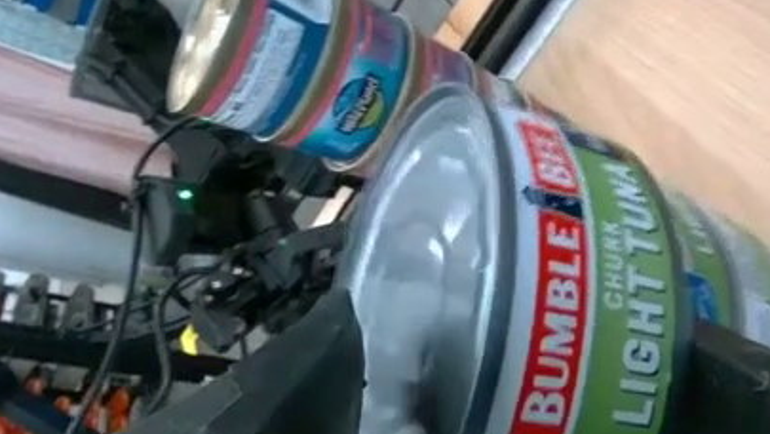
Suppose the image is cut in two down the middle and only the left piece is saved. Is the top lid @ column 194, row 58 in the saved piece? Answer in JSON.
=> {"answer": "yes"}
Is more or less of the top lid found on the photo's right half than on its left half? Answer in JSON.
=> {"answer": "less"}
